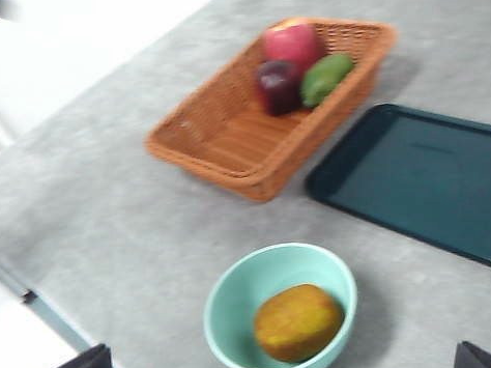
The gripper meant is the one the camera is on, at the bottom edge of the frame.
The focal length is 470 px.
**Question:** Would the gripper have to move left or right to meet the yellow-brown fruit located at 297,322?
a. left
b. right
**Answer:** b. right

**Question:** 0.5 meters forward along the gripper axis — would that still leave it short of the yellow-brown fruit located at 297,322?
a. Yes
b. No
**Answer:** b. No

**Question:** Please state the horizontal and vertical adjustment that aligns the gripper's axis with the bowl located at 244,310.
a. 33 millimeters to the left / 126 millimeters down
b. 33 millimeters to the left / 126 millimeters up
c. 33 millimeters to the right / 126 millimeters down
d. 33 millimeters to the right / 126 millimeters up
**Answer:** a. 33 millimeters to the left / 126 millimeters down

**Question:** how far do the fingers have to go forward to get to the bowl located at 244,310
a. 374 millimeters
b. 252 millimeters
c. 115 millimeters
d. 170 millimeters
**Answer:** b. 252 millimeters

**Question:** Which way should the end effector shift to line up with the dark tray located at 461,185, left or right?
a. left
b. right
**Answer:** b. right

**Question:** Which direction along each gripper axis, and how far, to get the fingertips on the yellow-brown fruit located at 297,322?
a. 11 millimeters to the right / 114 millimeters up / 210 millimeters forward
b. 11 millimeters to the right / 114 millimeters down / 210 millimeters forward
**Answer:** b. 11 millimeters to the right / 114 millimeters down / 210 millimeters forward

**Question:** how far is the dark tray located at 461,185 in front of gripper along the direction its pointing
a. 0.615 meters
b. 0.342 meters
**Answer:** b. 0.342 meters

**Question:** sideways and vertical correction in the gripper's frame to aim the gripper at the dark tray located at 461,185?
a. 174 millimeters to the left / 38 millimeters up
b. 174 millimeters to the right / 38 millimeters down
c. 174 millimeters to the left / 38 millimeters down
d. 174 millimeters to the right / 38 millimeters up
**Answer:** b. 174 millimeters to the right / 38 millimeters down

